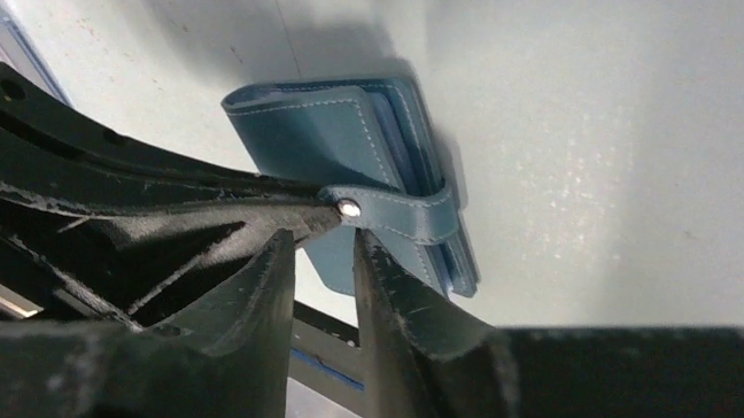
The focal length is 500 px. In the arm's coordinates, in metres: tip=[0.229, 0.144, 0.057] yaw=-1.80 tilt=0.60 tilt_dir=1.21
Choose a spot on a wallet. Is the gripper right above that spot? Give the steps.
Wallet: pixel (333, 132)
Spot straight below the gripper: (375, 175)
Offset right in the image ≈ -0.017 m
Offset up in the image ≈ 0.010 m
Image right, in the arm's axes = (cos(yaw), sin(yaw)) = (cos(-1.80), sin(-1.80)) = (-0.227, -0.974)
Image up, in the arm's axes = (-sin(yaw), cos(yaw)) = (0.974, -0.227)
Move = offset right × image right + offset up × image up = -0.017 × (-0.227, -0.974) + 0.010 × (0.974, -0.227) = (0.014, 0.014) m
Target = tip + move = (0.229, 0.144) + (0.014, 0.014) = (0.243, 0.158) m
Distance to move = √(0.014² + 0.014²) = 0.01980 m
Lined up (within 0.02 m)? 0.01980 < 0.02, so yes
